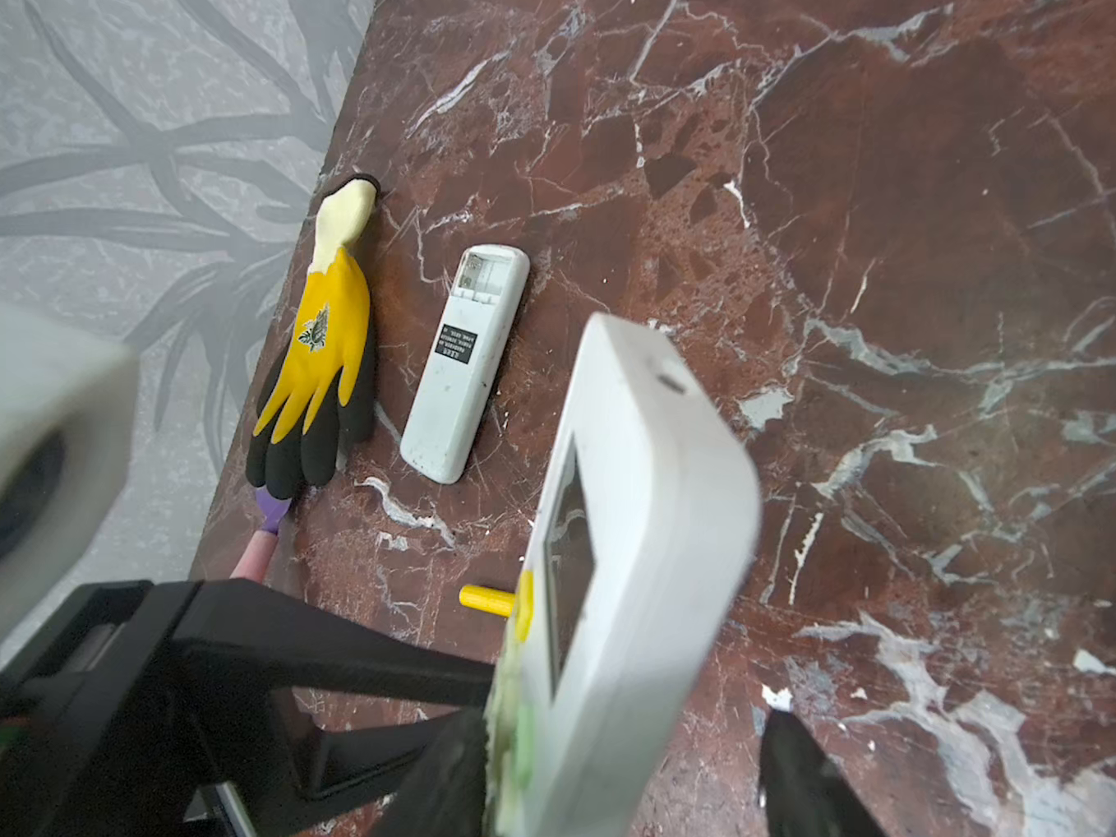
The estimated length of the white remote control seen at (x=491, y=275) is 13 centimetres.
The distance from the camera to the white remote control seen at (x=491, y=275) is 33 centimetres.
